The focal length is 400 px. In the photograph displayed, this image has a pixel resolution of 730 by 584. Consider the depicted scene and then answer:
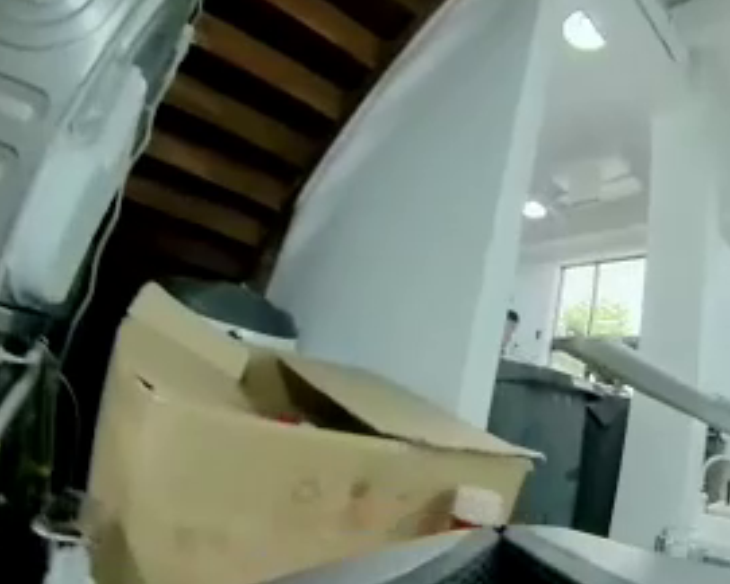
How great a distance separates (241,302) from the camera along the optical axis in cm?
132.1

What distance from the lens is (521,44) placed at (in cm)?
109.4

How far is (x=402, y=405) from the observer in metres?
0.70

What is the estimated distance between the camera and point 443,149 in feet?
4.03

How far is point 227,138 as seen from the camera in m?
1.91

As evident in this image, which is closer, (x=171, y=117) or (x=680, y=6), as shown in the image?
(x=680, y=6)

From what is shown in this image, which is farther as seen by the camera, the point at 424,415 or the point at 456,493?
the point at 424,415

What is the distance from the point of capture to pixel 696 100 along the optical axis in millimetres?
1322

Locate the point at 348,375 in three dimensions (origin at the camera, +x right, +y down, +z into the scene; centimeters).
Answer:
(-3.8, 17.9, 88.5)

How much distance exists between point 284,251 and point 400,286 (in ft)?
4.43

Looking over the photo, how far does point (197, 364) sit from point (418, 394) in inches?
18.44

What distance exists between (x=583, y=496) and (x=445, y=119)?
4.825 ft

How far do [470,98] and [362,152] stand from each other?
0.72 m

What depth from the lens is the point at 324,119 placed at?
5.856ft

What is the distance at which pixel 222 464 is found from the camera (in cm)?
37.4

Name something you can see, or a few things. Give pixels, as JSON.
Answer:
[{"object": "squeegee blade", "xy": [685, 394]}]

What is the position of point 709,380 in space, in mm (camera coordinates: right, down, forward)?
(1194, 300, 1062)

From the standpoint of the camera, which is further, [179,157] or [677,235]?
[179,157]
